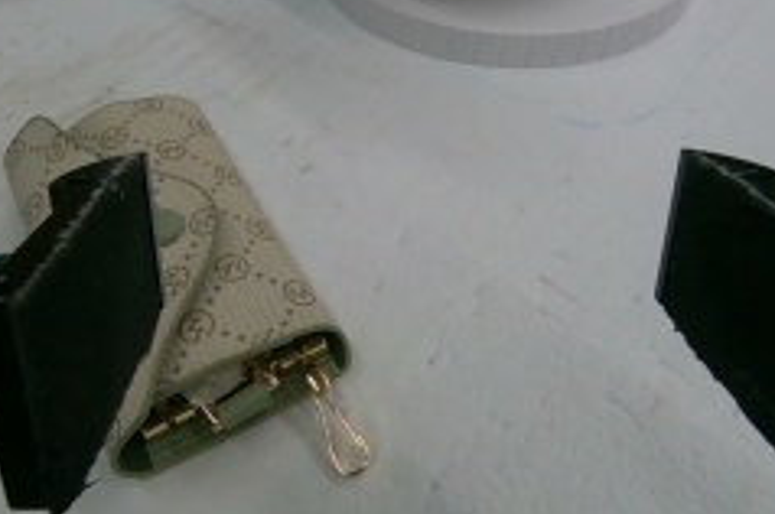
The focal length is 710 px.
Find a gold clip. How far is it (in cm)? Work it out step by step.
Pixel: (317, 382)
Opposite edges: (309, 373), (357, 469)
Span in pixels = √((357 - 309)² + (469 - 373)²) = 107 px
Actual span ≈ 2.6 cm
Distance from the camera = focal length × actual span / span in pixels = 710 × 2.6 / 107 = 17.3 cm
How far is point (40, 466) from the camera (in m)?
0.074
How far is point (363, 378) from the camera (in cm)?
18.4
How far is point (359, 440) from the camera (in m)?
0.172
